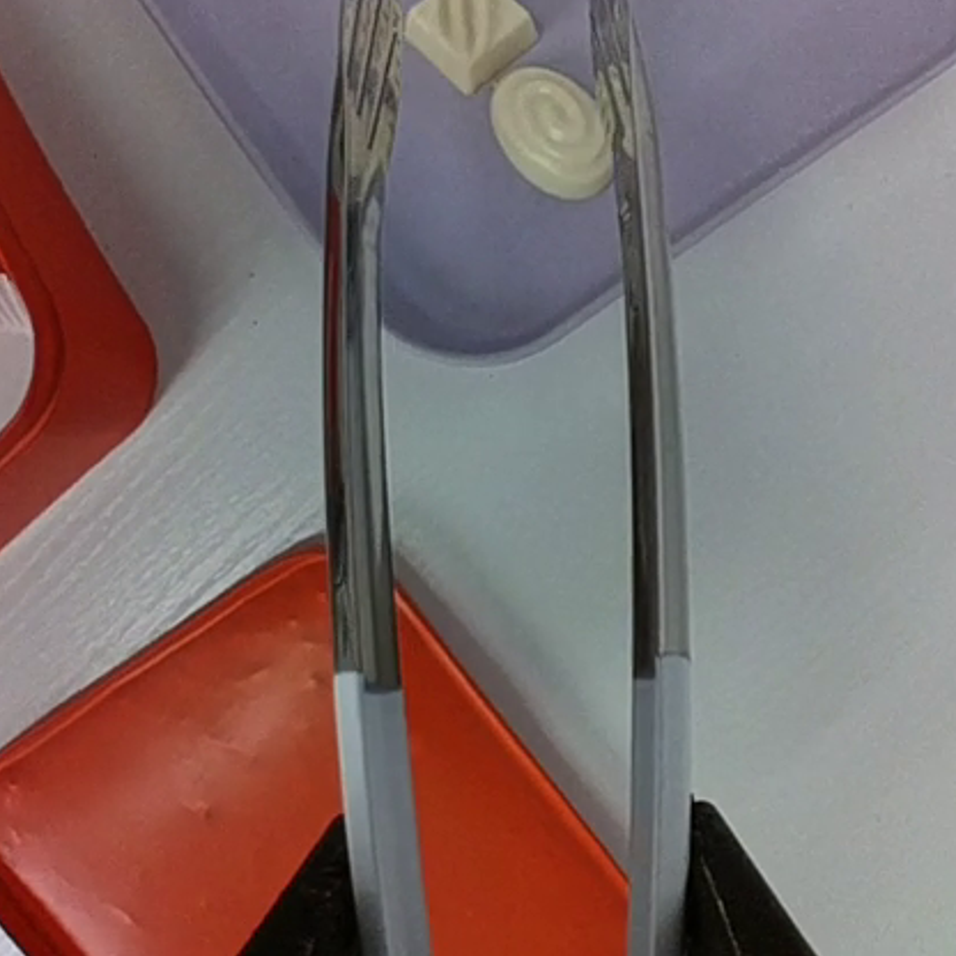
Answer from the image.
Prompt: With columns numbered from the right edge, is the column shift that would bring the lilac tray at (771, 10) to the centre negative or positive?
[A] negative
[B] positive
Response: [B] positive

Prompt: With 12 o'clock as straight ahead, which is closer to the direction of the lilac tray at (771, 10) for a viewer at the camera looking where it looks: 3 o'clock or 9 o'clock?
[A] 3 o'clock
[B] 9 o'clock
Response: [A] 3 o'clock

